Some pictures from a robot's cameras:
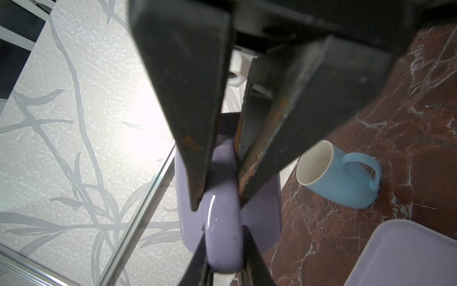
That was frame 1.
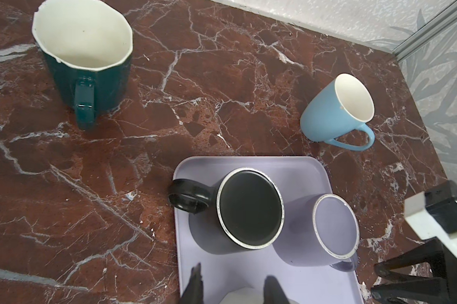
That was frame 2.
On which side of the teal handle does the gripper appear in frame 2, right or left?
right

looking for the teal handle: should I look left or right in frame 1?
right

